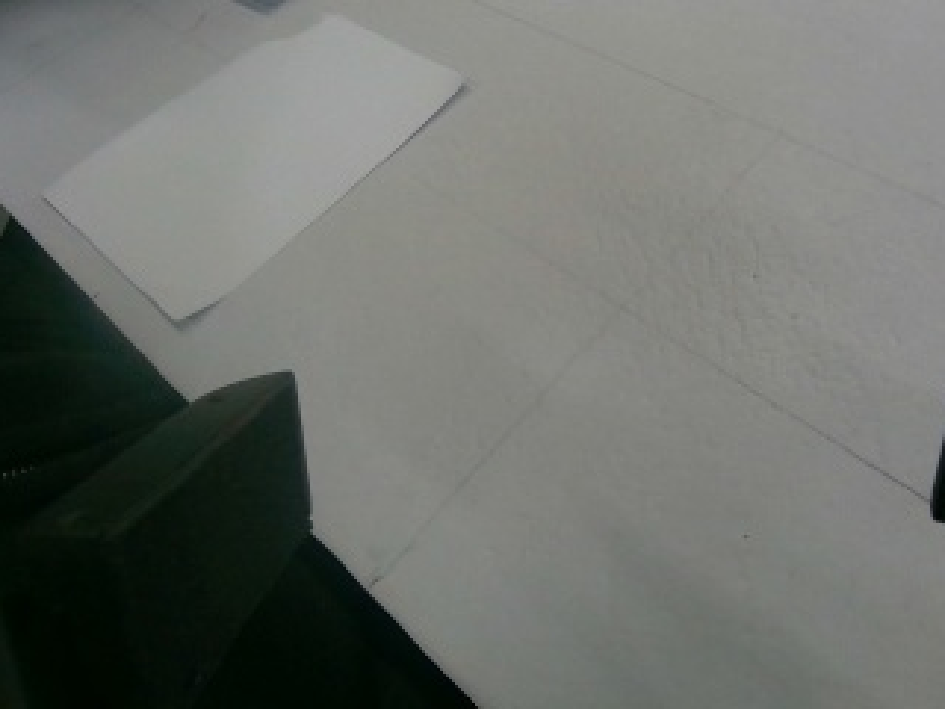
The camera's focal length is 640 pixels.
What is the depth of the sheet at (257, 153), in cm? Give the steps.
Real span ~ 14.4 cm
Opposite edges: (108, 259), (405, 50)
Span in the image = sqrt((405 - 108)**2 + (259 - 50)**2) = 363 px
Depth = focal length * real span / span in the image = 640 * 14.4 / 363 = 25.4 cm
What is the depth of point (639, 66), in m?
0.254
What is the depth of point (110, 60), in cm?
29.6
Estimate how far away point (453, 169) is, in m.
0.237
